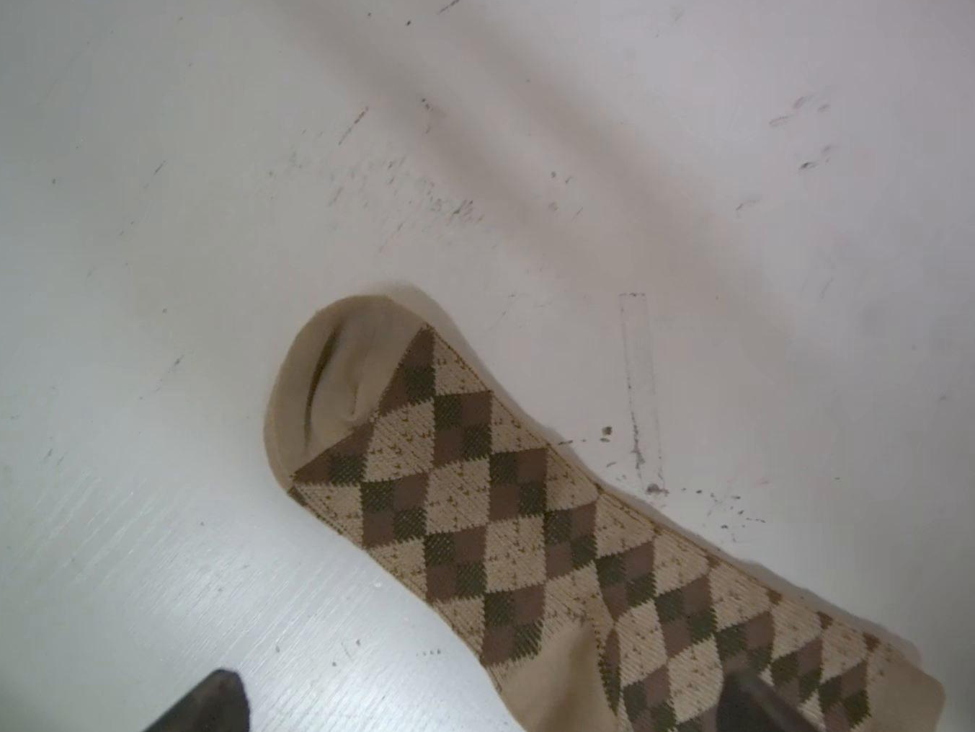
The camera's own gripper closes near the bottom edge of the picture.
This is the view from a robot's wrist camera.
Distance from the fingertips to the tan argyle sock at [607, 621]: 115 millimetres.
